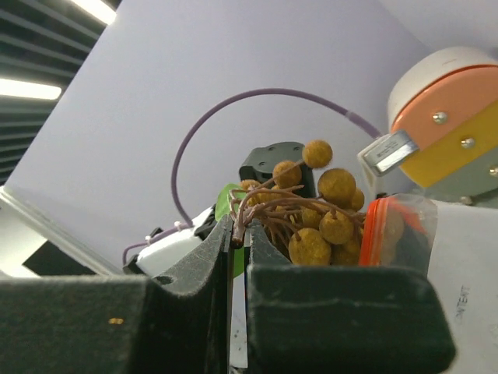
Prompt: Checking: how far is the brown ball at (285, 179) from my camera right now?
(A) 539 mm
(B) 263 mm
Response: B

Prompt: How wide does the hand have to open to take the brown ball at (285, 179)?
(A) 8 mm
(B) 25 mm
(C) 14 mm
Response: B

